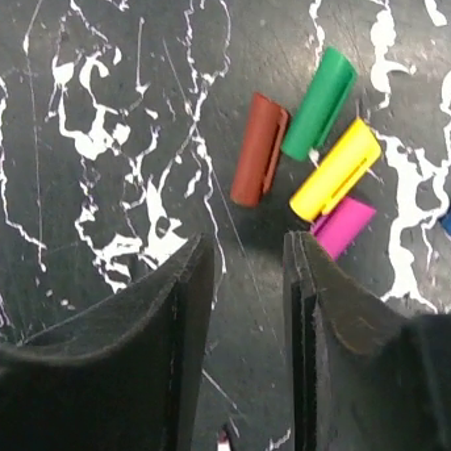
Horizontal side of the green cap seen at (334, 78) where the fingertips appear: left
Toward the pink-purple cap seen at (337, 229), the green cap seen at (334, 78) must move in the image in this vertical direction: down.
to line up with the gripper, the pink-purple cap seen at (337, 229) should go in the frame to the left.
